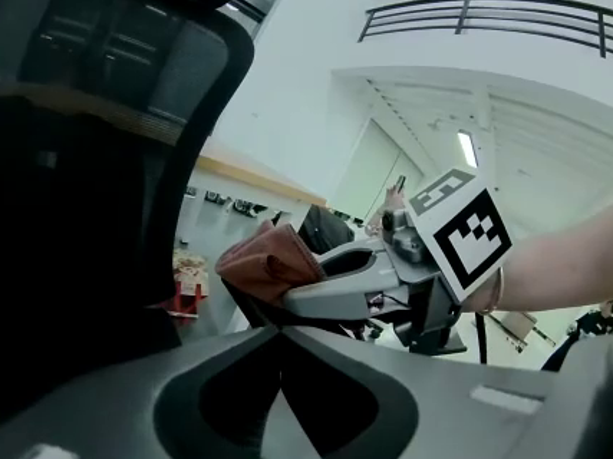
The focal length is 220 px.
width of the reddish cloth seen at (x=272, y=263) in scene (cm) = 7.3
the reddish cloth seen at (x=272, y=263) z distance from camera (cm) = 18.7
